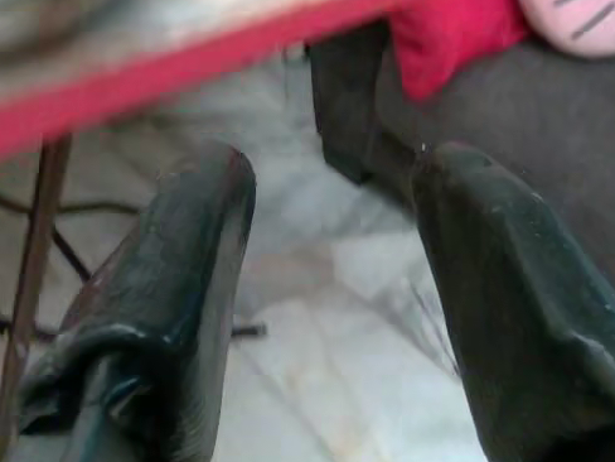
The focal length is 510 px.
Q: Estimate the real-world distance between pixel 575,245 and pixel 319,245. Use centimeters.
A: About 99.1 centimeters apart.
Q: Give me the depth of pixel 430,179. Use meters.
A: 0.090 meters, roughly.
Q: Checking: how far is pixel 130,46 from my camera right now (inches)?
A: I'd say 7.2 inches.
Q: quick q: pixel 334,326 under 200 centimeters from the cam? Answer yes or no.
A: Yes
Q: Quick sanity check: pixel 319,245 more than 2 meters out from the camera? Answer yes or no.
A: No
